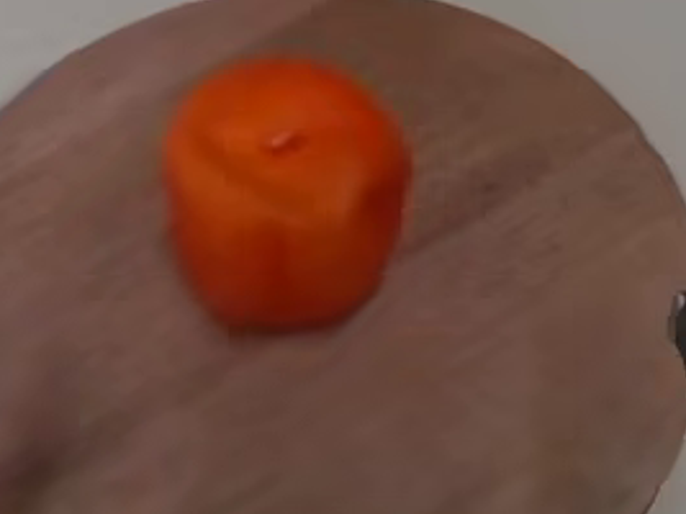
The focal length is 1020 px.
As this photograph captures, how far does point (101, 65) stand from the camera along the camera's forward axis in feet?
0.70

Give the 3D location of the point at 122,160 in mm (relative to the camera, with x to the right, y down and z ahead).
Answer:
(-44, -19, 199)

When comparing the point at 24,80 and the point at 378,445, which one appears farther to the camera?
the point at 24,80

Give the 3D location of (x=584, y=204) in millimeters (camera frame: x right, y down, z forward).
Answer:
(43, -9, 186)

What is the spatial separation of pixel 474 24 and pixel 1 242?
106mm

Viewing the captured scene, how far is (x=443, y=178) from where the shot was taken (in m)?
0.19

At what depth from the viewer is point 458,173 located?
0.19m

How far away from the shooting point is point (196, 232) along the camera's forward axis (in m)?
0.16

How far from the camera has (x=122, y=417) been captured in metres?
0.17

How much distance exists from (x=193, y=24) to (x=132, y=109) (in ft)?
0.09

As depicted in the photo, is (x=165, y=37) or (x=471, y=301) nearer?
(x=471, y=301)

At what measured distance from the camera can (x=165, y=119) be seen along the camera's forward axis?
0.20 metres

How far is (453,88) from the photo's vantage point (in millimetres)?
203

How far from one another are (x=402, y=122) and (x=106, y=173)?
0.06 metres

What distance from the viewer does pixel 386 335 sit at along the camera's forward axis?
0.569 feet

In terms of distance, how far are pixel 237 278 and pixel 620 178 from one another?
2.94 inches

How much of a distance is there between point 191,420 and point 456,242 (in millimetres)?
56

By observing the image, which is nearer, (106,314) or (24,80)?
(106,314)

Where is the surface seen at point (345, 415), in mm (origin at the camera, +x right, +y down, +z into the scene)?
(0, 26, 166)

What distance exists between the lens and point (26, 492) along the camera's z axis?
162 mm

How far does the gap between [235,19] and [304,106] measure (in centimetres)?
6.6
